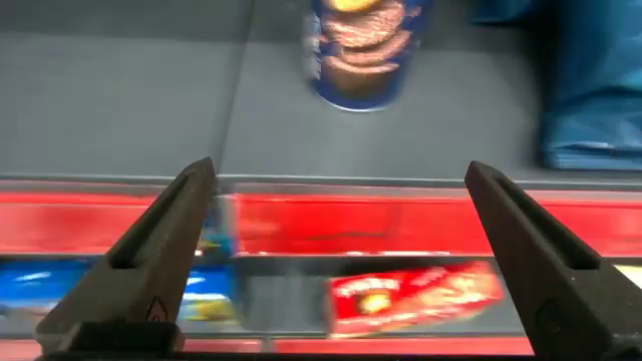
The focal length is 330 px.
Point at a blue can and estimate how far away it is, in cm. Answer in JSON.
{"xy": [367, 45], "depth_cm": 18.8}
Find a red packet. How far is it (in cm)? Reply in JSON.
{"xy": [415, 297], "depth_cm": 45.0}
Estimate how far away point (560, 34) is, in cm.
21.8
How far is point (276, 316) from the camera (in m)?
0.530
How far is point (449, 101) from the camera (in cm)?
23.4
